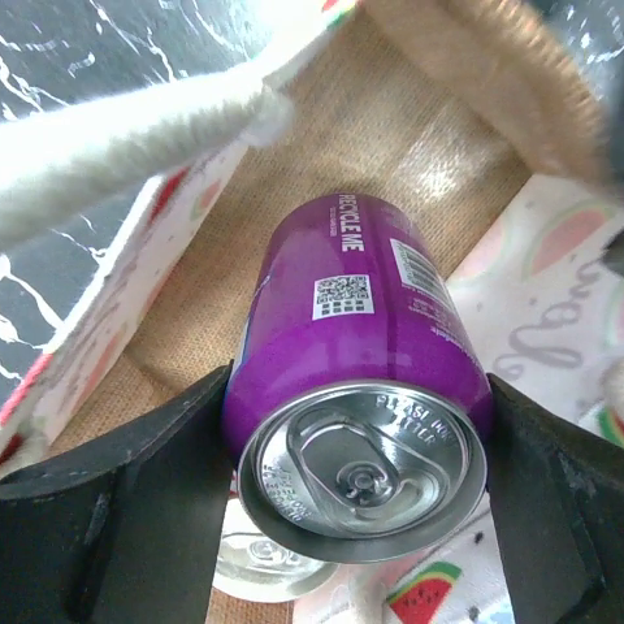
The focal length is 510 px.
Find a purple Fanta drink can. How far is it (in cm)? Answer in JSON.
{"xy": [356, 410], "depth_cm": 10.0}
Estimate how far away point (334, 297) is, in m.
0.117
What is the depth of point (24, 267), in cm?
24.9
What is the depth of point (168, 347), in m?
0.267
